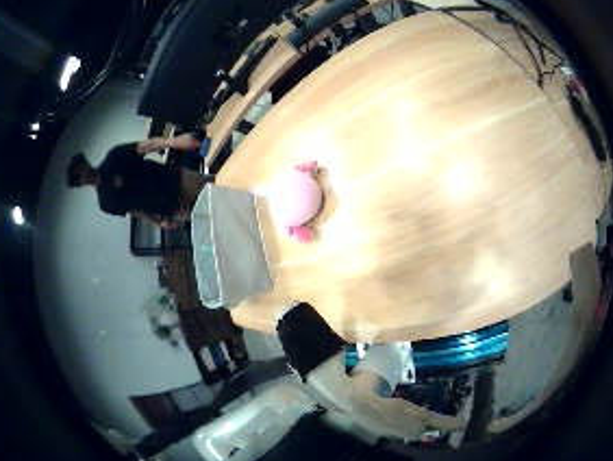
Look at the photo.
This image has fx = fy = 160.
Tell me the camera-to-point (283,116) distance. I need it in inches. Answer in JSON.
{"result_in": 17.9}

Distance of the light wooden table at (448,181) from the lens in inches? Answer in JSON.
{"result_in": 7.9}

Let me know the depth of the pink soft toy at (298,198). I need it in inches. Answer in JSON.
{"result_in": 12.2}

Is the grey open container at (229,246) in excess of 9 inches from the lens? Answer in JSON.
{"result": true}

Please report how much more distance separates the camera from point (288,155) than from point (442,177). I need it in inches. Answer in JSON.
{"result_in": 9.0}

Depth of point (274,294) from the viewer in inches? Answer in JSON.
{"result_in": 18.7}

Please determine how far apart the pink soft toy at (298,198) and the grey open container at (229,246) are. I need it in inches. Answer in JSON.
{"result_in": 9.3}

